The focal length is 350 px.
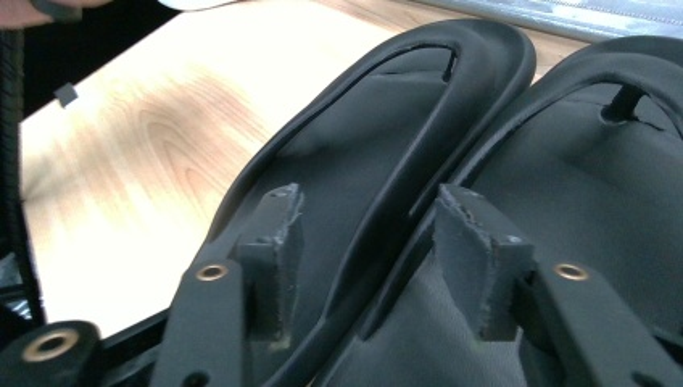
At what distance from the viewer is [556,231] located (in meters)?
0.150

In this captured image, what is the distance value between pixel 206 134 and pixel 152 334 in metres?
0.244

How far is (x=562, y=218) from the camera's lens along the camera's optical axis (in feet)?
0.507

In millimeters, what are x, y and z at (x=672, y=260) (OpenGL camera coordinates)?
(129, -26, -136)

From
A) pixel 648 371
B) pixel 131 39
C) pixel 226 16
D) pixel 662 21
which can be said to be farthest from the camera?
pixel 131 39

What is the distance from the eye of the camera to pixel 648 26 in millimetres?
213

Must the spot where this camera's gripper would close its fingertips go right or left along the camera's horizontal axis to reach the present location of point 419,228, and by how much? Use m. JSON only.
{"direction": "right", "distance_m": 0.025}

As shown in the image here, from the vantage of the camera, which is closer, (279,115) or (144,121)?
(279,115)

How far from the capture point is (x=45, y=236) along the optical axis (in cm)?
27.0

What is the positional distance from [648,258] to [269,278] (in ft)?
0.485

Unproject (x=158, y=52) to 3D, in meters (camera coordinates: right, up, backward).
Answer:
(-0.207, 0.160, -0.396)

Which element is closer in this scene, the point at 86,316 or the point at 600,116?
the point at 600,116

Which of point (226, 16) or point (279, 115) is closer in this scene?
point (279, 115)

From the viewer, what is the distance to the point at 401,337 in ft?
0.458

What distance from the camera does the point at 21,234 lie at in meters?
0.284

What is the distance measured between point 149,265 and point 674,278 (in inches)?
10.46

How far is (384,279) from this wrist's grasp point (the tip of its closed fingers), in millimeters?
49

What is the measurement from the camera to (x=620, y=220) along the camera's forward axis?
14.9 cm

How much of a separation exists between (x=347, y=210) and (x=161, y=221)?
0.477ft

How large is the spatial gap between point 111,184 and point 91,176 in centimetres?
3.3

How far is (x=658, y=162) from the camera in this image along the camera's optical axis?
6.12 inches

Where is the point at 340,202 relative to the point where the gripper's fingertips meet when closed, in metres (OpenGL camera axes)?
(-0.009, 0.002, -0.068)

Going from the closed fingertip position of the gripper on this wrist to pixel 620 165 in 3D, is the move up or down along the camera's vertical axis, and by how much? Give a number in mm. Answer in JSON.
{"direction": "up", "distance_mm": 19}

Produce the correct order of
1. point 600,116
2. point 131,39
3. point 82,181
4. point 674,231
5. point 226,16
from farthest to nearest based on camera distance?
1. point 131,39
2. point 226,16
3. point 82,181
4. point 600,116
5. point 674,231

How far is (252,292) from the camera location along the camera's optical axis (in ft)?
0.238

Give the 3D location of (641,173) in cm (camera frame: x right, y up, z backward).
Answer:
(13.5, 0.9, -15.5)

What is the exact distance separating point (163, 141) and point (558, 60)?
303 mm
